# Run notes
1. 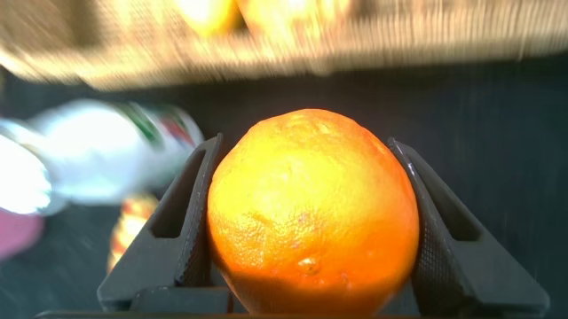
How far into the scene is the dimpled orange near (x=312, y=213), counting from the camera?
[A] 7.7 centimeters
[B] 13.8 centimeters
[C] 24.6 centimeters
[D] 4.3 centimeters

[A]

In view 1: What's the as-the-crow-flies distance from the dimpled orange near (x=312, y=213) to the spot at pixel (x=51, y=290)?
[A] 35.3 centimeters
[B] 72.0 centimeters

[A]

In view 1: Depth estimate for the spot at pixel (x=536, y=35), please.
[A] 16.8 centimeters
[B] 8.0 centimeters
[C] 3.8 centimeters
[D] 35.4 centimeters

[A]

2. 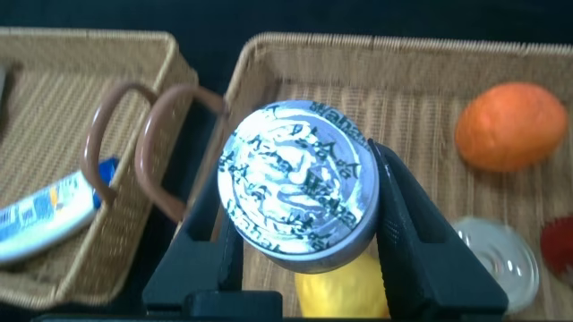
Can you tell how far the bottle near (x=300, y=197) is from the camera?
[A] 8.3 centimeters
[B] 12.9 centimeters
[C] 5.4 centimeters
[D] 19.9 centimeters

[A]

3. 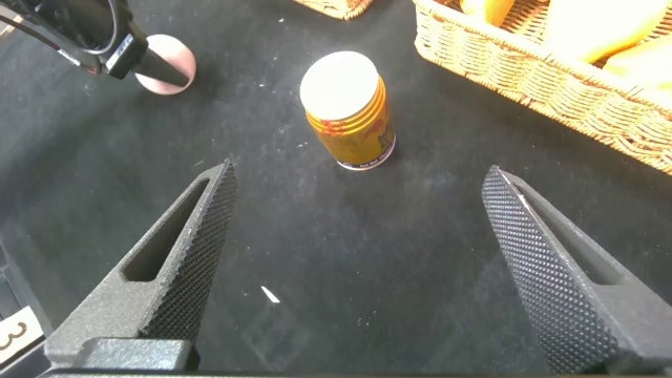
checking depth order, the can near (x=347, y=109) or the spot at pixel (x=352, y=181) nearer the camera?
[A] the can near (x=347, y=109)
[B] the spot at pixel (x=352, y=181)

[A]

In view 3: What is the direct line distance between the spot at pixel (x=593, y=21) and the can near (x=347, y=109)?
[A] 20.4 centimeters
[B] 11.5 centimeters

[A]

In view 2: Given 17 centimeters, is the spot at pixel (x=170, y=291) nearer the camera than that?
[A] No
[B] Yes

[B]

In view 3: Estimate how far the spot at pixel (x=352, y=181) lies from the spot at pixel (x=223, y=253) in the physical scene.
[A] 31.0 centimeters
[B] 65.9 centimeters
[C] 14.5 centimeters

[C]

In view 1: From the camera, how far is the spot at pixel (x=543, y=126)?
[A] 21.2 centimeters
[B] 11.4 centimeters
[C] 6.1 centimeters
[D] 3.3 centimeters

[A]

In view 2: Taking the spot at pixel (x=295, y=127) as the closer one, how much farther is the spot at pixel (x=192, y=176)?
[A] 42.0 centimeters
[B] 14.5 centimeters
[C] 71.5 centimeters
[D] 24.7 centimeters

[D]

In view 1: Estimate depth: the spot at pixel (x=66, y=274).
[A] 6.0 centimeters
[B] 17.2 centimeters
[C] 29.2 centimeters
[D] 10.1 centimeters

[C]

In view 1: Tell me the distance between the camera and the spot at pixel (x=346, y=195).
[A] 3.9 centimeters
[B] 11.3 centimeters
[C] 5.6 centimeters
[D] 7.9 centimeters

[D]

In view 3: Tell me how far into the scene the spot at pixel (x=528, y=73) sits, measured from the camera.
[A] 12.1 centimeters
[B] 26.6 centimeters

[B]

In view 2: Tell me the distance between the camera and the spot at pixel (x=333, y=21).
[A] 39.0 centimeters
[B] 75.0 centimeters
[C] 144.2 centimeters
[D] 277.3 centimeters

[A]

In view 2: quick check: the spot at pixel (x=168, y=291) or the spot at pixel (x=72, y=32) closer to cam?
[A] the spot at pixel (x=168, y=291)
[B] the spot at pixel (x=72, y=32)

[A]

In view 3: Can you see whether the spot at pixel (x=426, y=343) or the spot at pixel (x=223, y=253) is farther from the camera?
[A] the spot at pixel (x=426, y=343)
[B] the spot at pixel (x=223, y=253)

[B]

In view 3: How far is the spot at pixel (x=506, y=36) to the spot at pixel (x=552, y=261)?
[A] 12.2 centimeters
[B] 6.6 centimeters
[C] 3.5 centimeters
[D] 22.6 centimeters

[D]

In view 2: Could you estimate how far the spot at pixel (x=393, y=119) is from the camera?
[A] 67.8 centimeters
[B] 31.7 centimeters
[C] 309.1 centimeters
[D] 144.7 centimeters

[B]

